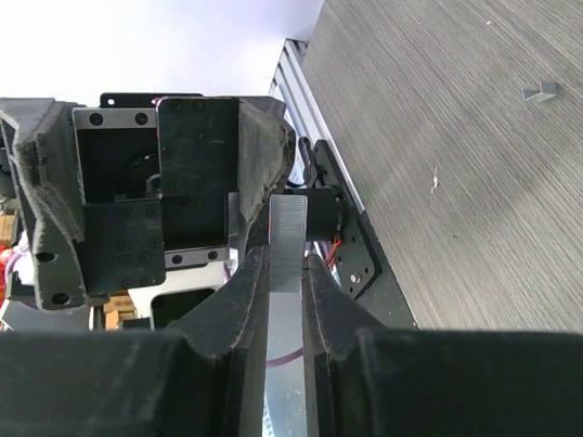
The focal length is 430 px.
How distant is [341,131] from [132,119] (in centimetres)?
33.2

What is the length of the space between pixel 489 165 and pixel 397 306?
0.552 feet

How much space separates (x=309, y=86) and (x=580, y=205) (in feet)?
1.323

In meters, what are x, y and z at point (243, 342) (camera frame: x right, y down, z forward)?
(-0.008, 0.020, 0.068)

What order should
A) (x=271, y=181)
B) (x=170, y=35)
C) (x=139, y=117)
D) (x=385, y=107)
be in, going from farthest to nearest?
(x=170, y=35), (x=385, y=107), (x=139, y=117), (x=271, y=181)

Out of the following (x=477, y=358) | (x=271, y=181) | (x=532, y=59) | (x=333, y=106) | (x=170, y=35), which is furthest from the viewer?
(x=170, y=35)

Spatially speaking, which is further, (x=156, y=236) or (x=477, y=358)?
(x=156, y=236)

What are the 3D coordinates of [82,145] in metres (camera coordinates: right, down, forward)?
(-0.101, -0.035, 0.204)

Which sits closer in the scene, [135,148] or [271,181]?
[271,181]

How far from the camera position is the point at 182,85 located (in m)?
0.681

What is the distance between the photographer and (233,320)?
0.272 ft

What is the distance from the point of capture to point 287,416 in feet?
2.174

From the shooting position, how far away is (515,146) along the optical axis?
0.924 ft

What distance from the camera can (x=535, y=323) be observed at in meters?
0.272

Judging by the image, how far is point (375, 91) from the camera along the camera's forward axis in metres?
0.433

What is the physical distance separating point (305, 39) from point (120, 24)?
0.894ft

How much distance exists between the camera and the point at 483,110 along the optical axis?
0.306m

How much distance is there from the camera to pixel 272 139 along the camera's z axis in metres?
0.154

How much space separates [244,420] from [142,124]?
0.172 m

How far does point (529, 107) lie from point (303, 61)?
0.383 metres

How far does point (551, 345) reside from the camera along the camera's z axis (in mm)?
34

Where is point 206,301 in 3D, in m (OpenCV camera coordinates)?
(-0.018, 0.018, 0.093)

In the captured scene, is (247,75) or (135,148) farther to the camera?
(247,75)
